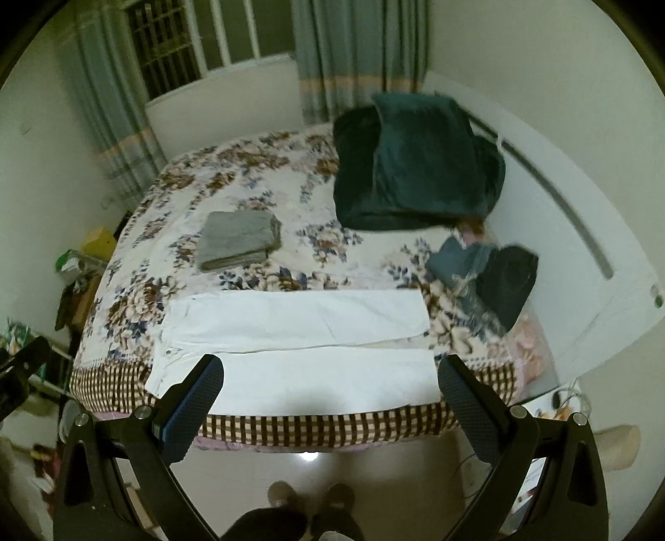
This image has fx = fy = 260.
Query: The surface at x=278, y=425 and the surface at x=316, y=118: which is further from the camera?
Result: The surface at x=316, y=118.
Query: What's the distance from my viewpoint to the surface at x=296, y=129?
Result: About 1502 millimetres.
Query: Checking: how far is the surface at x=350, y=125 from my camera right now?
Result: About 1003 millimetres.
